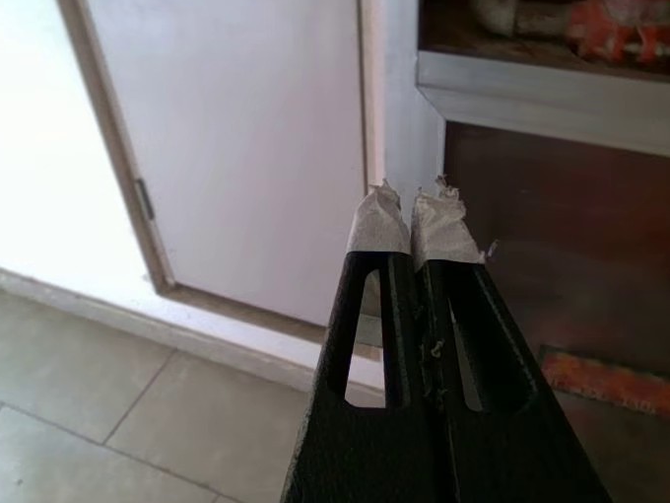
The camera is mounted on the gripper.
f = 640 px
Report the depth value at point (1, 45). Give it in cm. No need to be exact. About 123 centimetres.
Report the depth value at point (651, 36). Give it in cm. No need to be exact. About 59 centimetres.
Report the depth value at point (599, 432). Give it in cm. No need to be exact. About 94 centimetres.
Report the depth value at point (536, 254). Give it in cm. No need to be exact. About 77 centimetres.
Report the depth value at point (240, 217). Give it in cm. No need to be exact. About 130 centimetres.
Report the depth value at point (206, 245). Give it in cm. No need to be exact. About 142 centimetres.
